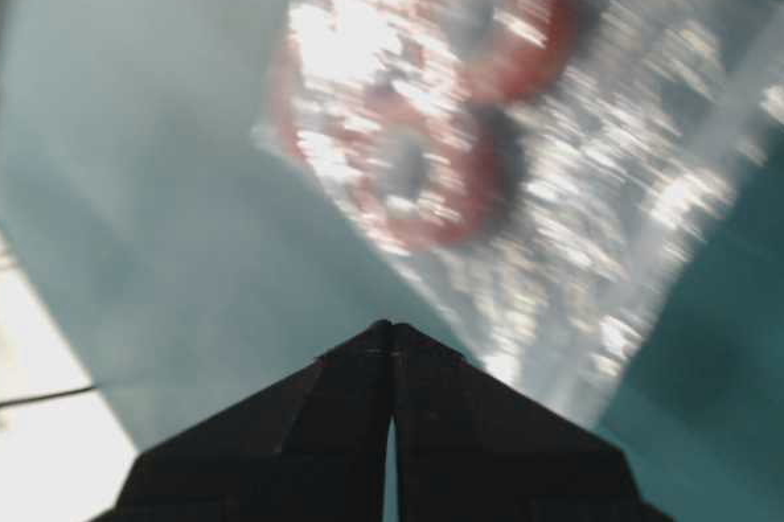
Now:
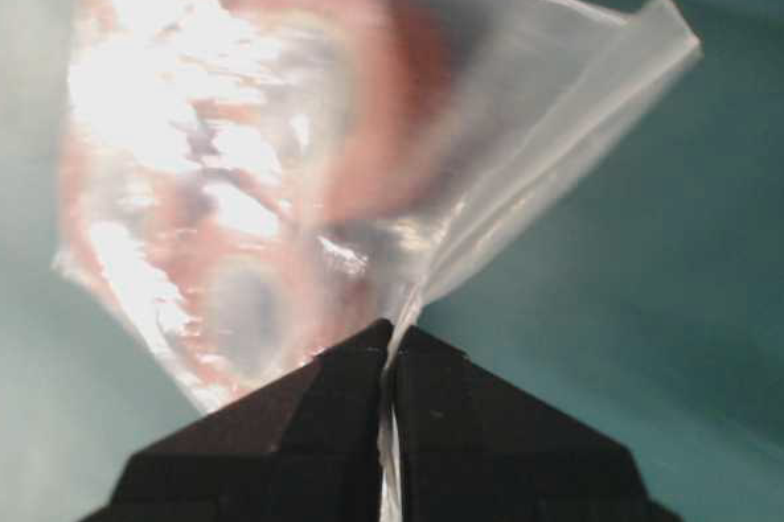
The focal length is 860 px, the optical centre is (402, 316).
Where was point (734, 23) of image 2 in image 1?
out of view
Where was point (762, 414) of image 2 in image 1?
[736, 218]
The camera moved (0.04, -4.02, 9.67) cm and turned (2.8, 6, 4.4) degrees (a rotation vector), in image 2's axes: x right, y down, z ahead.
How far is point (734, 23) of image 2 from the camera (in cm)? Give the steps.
In image 1: out of view, so can't triangulate
Depth by eye ≈ 15.2 cm
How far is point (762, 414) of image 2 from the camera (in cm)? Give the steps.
In image 1: (736, 218)
Lens distortion: small
Corrected for the turn = (736, 218) rotated by (-2.8, -6, -4.4) degrees = (628, 242)
Parallax in y = 242 - 414 = -172 px
Pixels from centre = 242 - 316 = -74 px
Depth = (focal length · move down - pixels from centre · move ahead) / parallax = (860 · (-4.02) - (-74) · 9.67) / (-172) = (-3457.2 - (-715.58)) / (-172) = -2741.62 / (-172) = 15.9 cm
